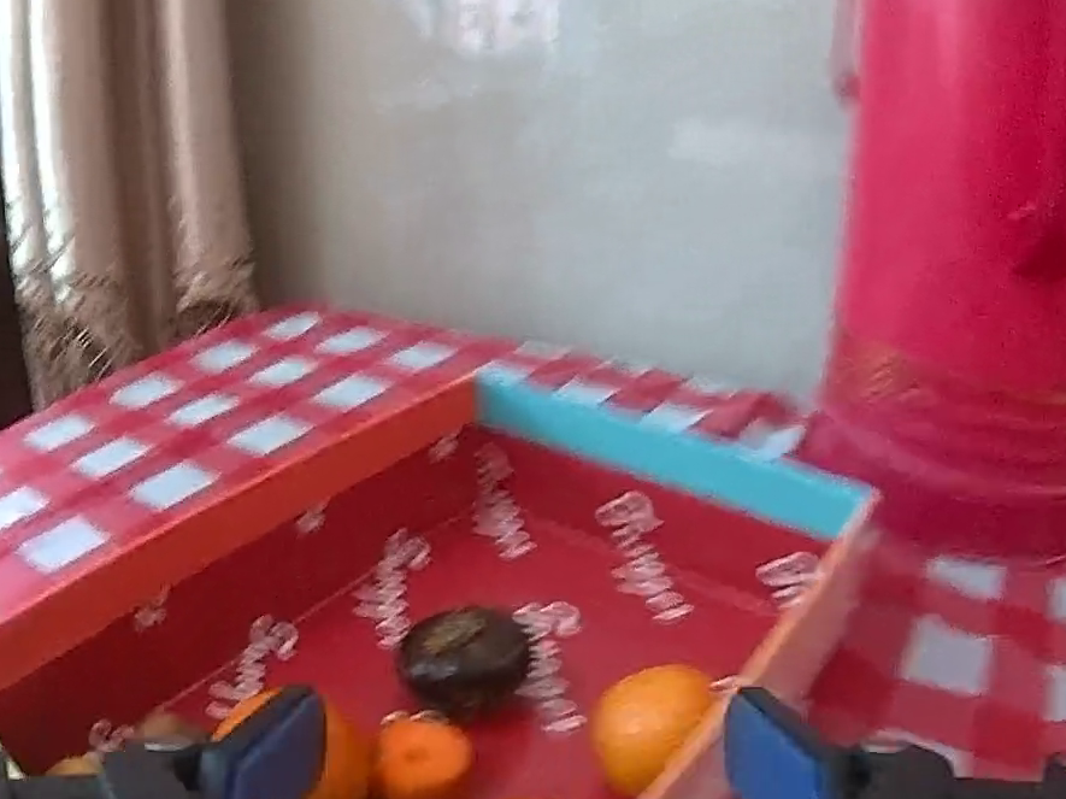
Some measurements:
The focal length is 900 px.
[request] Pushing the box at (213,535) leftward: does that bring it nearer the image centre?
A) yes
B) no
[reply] B
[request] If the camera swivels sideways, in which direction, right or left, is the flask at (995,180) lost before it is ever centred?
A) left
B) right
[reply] A
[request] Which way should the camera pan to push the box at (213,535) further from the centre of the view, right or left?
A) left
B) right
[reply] B
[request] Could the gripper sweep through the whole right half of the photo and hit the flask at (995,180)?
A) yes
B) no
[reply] A
